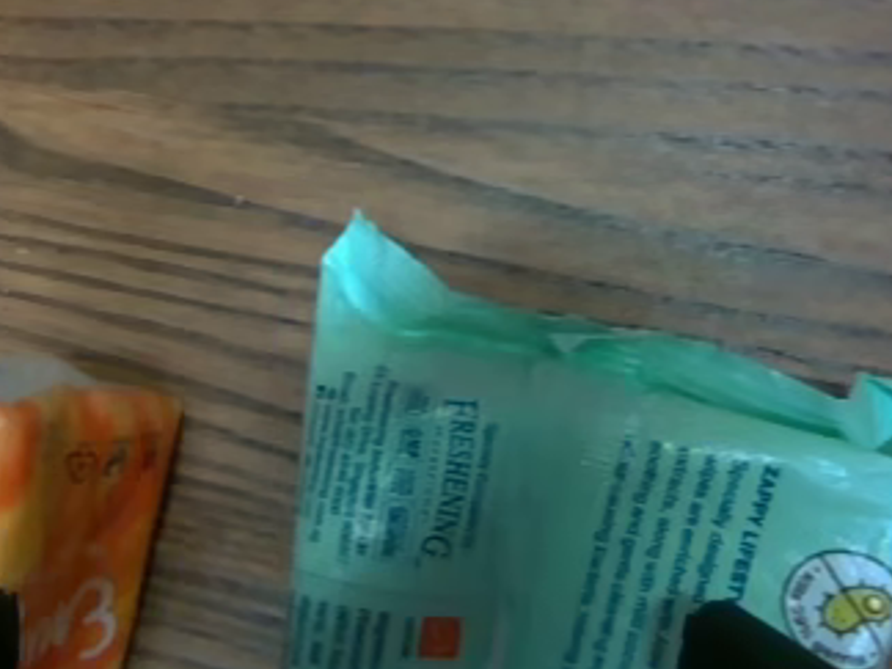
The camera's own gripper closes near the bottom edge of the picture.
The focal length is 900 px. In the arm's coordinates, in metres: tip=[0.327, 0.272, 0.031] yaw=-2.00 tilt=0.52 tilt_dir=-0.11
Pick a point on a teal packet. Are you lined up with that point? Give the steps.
Teal packet: at (576, 474)
Going straight down, the gripper lands at: (371, 612)
Error right in the picture ≈ 0.024 m
Error up in the picture ≈ 0.018 m
Picture right, in the arm's axes = (cos(yaw), sin(yaw)) = (cos(-2.00), sin(-2.00)) = (-0.416, -0.909)
Picture up, in the arm's axes = (-sin(yaw), cos(yaw)) = (0.909, -0.416)
Move = error right · picture right + error up · picture up = 0.024 · (-0.416, -0.909) + 0.018 · (0.909, -0.416) = (0.006, -0.029) m
Target = tip + move = (0.327, 0.272) + (0.006, -0.029) = (0.333, 0.243) m
Distance to move = √(0.006² + (-0.029)²) = 0.030 m
Lined up (within 0.02 m)? 0.030 ≥ 0.02, so no
